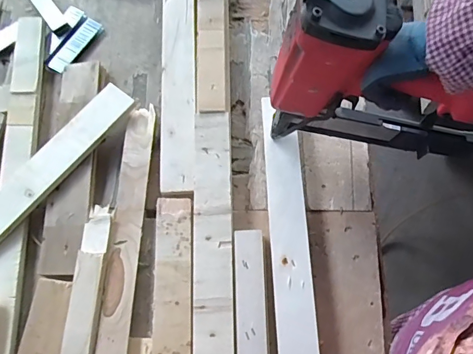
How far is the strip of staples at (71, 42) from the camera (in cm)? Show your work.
Edges: (97, 21), (50, 70)
Physical span ≈ 10.7 cm
Span in pixels = √((97 − 50)² + (70 − 21)²) = 68 px
Focal length ≈ 400 px
Depth = focal length × physical span / span in pixels = 400 × 10.7 / 68 = 62.9 cm
